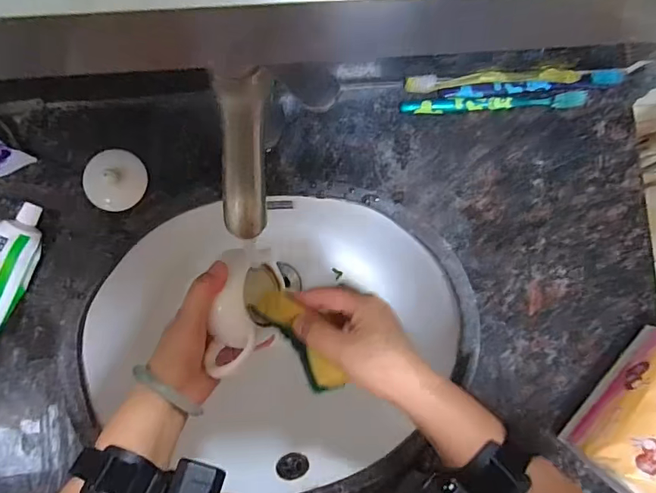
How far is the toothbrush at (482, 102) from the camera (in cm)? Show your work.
Edges: (399, 110), (588, 99)
Physical span across the line of sight ~ 19.1 cm
Span in the image = sqrt((588 - 399)**2 + (110 - 99)**2) = 189 px
Focal length ~ 460 px
Distance = focal length * physical span / span in the image = 460 * 19.1 / 189 = 46.5 cm
